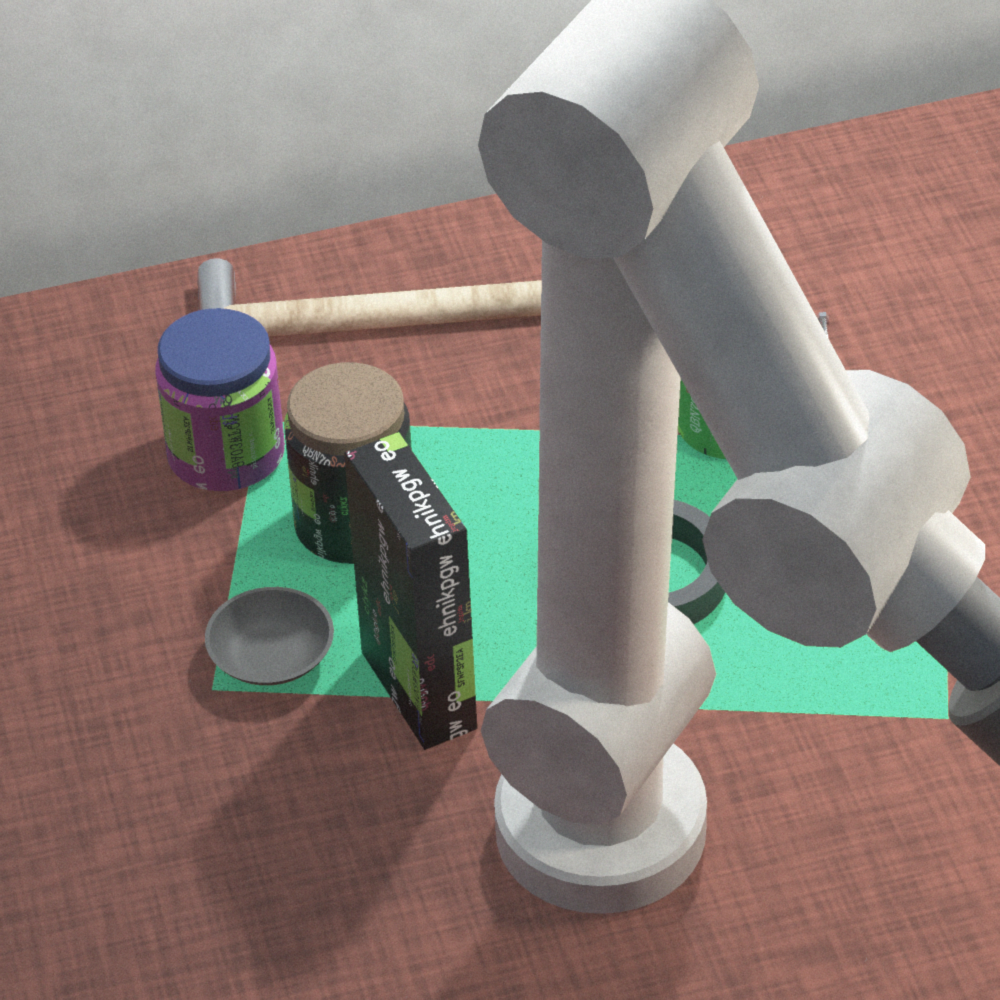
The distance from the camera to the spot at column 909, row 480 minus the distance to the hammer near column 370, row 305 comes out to -0.70 m.
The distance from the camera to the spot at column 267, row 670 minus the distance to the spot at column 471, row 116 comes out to -0.56 m.
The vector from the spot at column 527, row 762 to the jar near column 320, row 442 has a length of 0.30 m.
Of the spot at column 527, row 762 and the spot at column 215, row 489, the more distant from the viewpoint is the spot at column 215, row 489.
